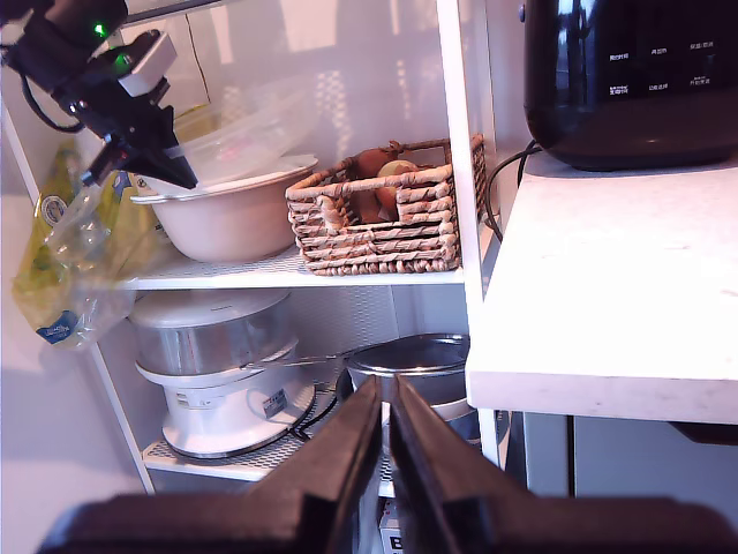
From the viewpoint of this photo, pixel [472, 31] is 80.0 centimetres away.
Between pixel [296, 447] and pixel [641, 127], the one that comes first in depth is pixel [641, 127].
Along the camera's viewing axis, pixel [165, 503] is 5.7 centimetres out.
